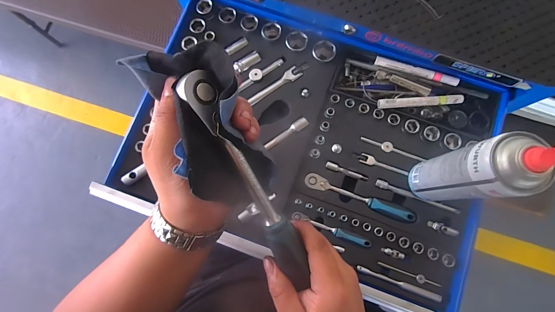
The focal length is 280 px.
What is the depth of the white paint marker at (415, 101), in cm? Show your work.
Edges: (376, 104), (464, 99)
Physical span across the view ≈ 15.0 cm
Apparent span = √((464 − 376)² + (104 − 99)²) = 88 px
Distance from the camera = focal length × physical span / apparent span = 280 × 15.0 / 88 = 47.7 cm
